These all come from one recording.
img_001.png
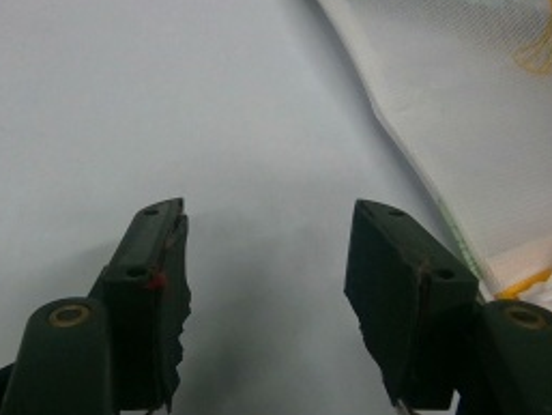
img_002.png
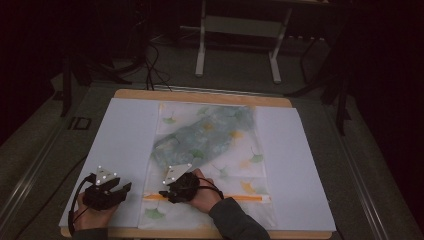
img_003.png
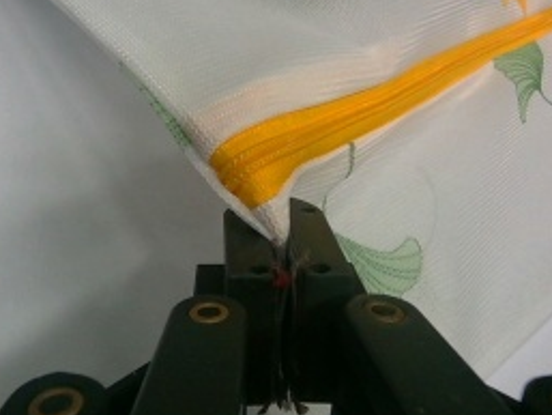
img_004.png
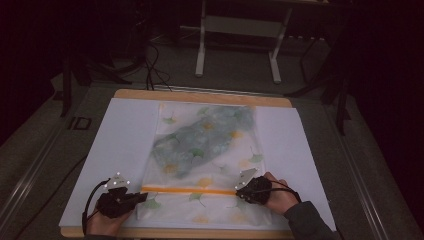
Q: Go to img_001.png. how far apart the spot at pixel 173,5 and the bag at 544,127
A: I'd say 13.5 cm.
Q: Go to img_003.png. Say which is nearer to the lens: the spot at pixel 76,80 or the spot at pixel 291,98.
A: The spot at pixel 76,80 sits closer.
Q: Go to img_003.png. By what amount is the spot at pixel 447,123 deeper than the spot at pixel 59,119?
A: Roughly 7.8 cm farther from the camera.
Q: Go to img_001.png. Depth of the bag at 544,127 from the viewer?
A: That's 16.3 cm.
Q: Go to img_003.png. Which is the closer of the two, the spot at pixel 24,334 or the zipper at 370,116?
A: The spot at pixel 24,334 is closer to the camera.
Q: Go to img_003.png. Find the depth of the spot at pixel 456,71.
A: Close to 21.9 cm.
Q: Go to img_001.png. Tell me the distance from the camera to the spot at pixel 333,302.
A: About 13.3 cm.
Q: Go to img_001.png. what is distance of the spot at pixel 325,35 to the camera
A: It's 17.3 cm away.
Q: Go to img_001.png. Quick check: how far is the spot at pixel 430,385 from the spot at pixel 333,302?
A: Roughly 5.5 cm.
